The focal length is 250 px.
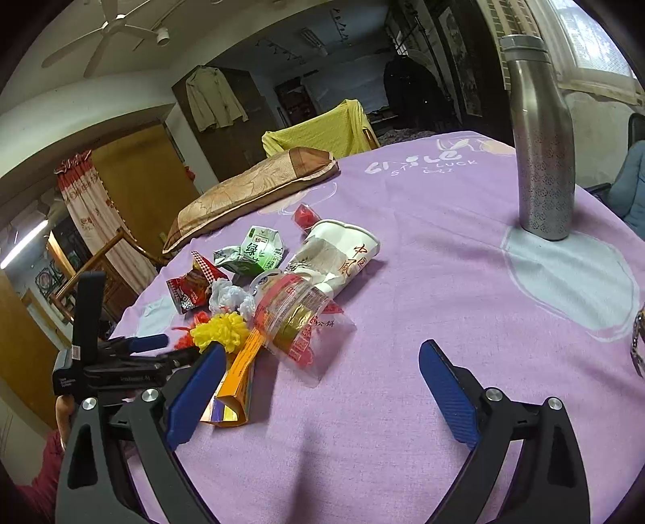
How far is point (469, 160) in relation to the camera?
395 millimetres

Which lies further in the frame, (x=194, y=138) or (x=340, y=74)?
(x=340, y=74)

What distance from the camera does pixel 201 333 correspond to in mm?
194

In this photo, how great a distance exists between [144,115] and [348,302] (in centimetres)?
267.8

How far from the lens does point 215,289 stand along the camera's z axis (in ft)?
0.916

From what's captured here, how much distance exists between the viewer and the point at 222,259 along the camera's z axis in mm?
330

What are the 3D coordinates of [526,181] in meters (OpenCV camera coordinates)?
(0.214, -0.099, 0.182)

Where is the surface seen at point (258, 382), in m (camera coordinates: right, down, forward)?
(-0.056, 0.092, 0.193)

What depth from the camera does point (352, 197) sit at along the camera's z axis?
43.8 centimetres

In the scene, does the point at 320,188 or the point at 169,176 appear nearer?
the point at 320,188

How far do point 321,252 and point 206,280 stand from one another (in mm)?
159

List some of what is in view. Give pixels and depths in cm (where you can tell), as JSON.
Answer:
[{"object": "orange box", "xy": [238, 379], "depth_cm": 16.0}, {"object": "steel bottle", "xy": [539, 137]}, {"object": "clear wrapper", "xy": [298, 318]}, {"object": "green carton", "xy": [258, 252], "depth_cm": 35.0}, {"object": "crushed paper cup", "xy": [339, 253], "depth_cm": 24.5}]

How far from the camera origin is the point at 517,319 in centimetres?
14.2

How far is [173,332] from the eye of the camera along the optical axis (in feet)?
1.014

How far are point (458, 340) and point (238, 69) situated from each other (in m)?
3.725

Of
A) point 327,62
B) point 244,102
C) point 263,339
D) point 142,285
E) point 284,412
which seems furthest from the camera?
point 327,62

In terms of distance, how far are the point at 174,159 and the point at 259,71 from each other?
2440 millimetres

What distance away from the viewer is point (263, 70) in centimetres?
313.4
